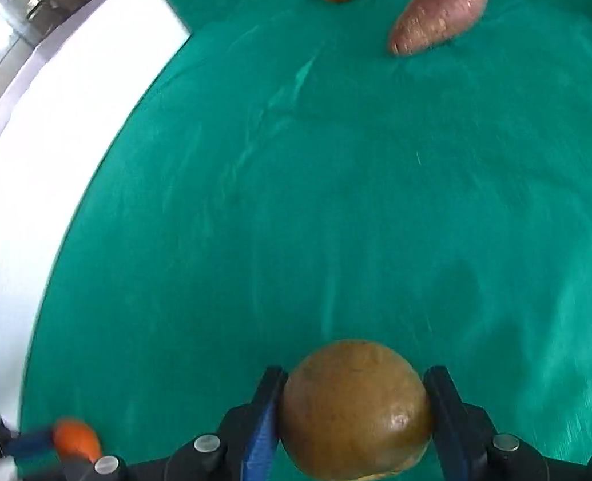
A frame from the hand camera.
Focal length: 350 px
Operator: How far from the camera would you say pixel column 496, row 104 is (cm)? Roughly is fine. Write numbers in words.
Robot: fifteen centimetres
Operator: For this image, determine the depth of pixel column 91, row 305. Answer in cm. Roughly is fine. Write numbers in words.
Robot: twenty-two centimetres
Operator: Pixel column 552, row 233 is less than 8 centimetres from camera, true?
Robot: no
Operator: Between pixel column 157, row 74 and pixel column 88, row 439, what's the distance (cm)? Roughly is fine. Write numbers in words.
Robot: thirty-three centimetres
